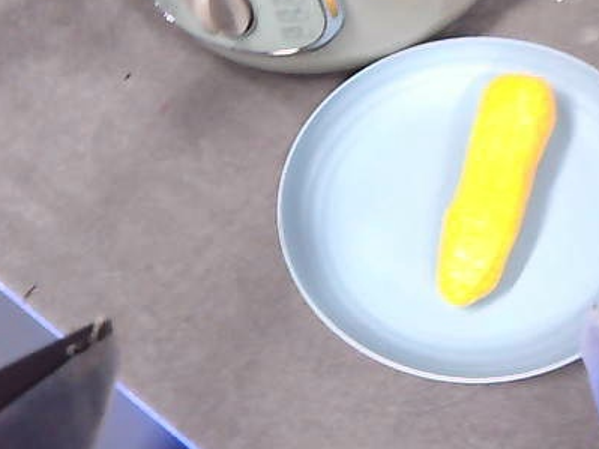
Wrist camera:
- distance the plate located at (x=361, y=209) and point (x=44, y=219)
Report lengths in m.
- 0.199 meters.
- At what distance from the camera does the plate located at (x=361, y=209) appear? Report lengths in m.
- 0.371 meters.
- I'm trying to tell which is farther from the camera, point (x=8, y=42) or point (x=565, y=296).
- Point (x=8, y=42).
- Between point (x=565, y=296) and point (x=216, y=335), how far is it? Report lengths in m.
- 0.180 meters.
- how far point (x=8, y=42) from point (x=440, y=311)
Report lengths in m.
- 0.379 meters.
- Are the camera and point (x=44, y=219) separated by more than 0.23 meters?
- Yes.
